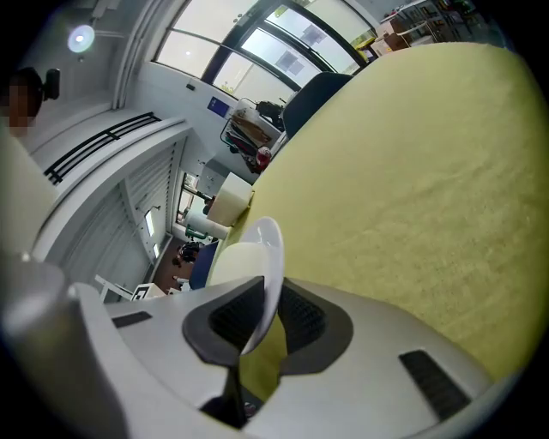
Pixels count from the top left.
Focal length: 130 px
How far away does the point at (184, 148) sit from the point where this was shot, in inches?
113.7 in
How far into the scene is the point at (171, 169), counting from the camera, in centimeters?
322.1 cm
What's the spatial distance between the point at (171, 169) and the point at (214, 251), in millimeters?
3976 mm
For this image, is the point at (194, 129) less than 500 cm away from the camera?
Yes
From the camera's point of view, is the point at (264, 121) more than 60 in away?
Yes
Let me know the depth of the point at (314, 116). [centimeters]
38.8 cm
